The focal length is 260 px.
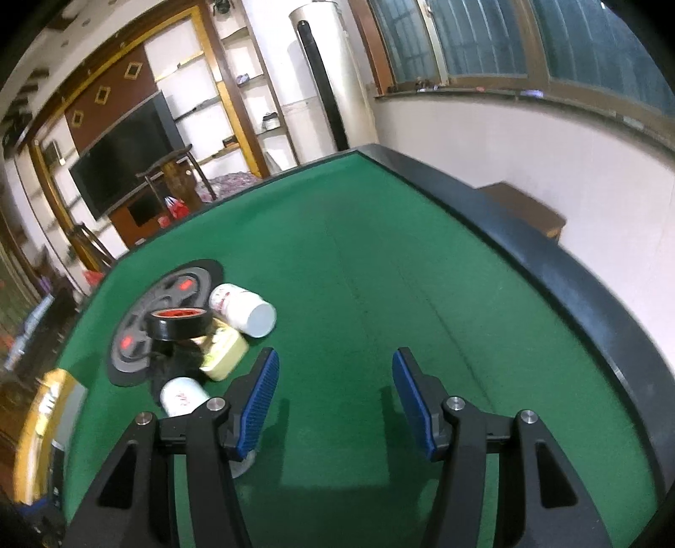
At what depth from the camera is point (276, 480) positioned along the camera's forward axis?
0.12m

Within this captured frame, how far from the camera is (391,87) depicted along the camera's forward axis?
142.4cm

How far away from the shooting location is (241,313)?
0.626 feet

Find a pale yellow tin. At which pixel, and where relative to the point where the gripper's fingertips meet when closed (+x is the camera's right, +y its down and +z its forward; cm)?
[224,352], offset (-8.7, 1.6, 5.4)

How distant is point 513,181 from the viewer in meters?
0.83

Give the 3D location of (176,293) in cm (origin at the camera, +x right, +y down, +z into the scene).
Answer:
(-22.2, 1.3, 31.3)

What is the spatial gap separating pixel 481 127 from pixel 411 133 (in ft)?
2.17

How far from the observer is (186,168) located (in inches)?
61.13

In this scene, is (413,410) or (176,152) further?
(176,152)

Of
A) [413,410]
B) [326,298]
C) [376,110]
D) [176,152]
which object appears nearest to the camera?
[413,410]

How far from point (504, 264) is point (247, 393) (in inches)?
8.39

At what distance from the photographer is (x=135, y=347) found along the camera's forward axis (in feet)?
0.81

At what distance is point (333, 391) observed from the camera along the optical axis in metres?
0.15

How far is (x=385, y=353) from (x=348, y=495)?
0.309 ft

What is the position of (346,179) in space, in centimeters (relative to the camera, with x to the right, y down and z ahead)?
(1.9, -19.1, 44.9)

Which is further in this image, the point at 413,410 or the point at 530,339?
the point at 530,339

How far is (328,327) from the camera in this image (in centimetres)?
19.8

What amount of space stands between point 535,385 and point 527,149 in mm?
994
